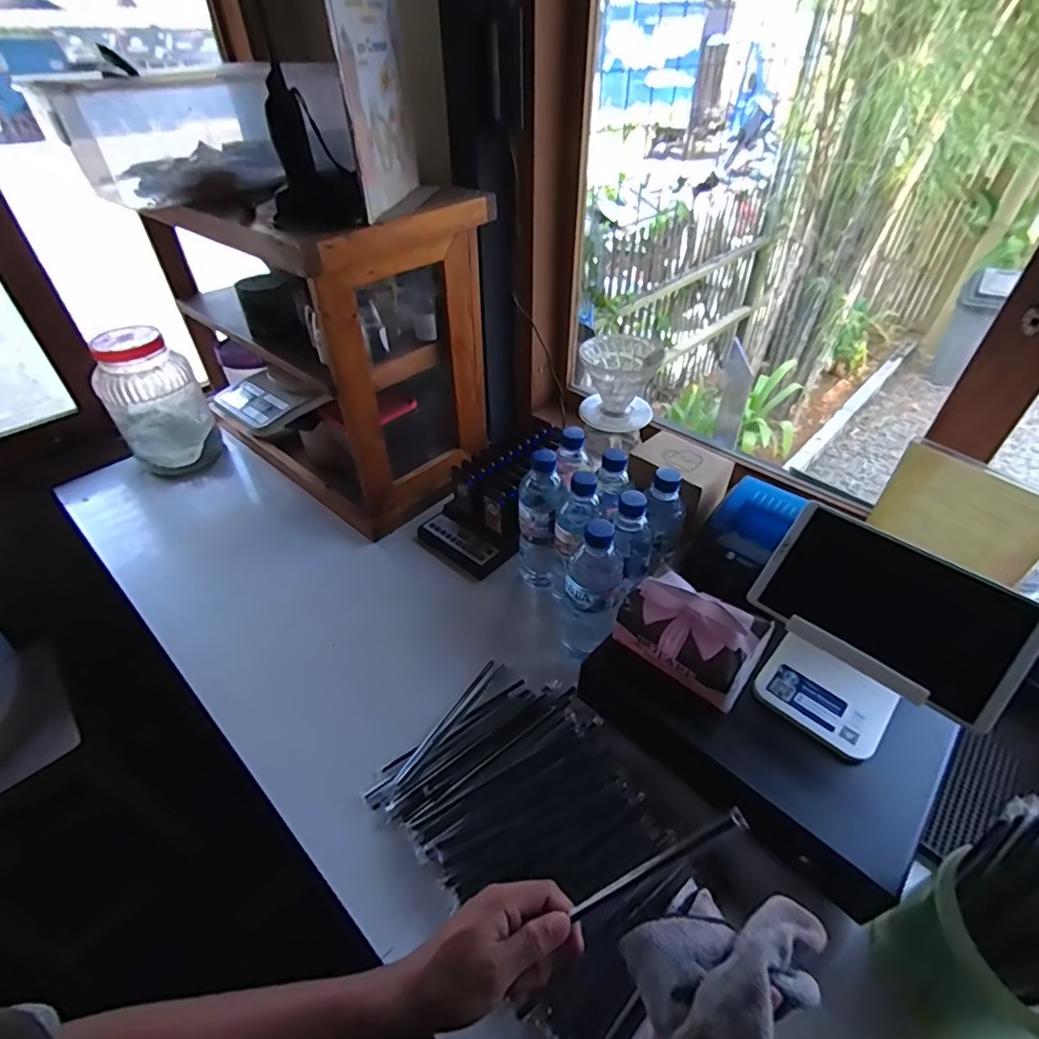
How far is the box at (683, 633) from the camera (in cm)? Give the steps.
Opposite edges: (625, 598), (753, 671)
Real span ≈ 16.0 cm
Span in the image = √((753 - 625)² + (671 - 598)²) = 147 px
Focal length ≈ 540 px
Distance from the camera = focal length × real span / span in the image = 540 × 16.0 / 147 = 58.8 cm
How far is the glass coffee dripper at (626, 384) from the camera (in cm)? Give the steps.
Opposite edges: (621, 334), (621, 434)
Real span ≈ 14.1 cm
Span in the image = 434 - 334 = 100 px
Distance from the camera = focal length × real span / span in the image = 540 × 14.1 / 100 = 76.1 cm
